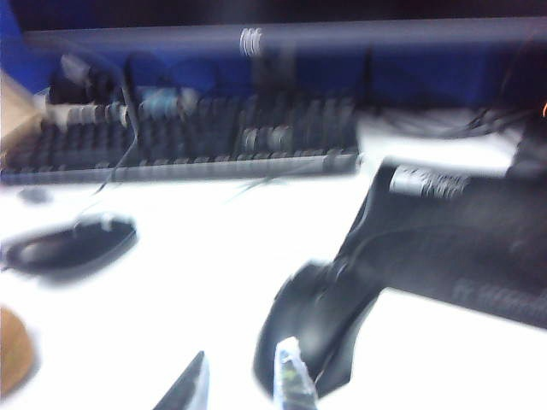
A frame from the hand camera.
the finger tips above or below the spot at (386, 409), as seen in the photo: Above.
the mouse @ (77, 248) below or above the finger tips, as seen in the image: Above.
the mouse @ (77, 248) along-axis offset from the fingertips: 0.183 meters.
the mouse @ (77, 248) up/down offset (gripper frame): 0.112 meters down.
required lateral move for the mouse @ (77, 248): Left.
